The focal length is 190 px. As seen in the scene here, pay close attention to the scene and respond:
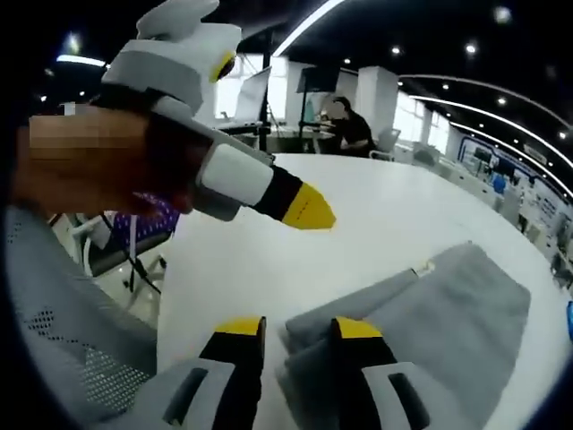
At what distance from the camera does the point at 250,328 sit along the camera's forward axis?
3.44 inches

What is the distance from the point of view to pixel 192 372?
47 mm

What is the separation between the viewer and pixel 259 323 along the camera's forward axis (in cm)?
9.2

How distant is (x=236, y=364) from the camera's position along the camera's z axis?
0.058 m
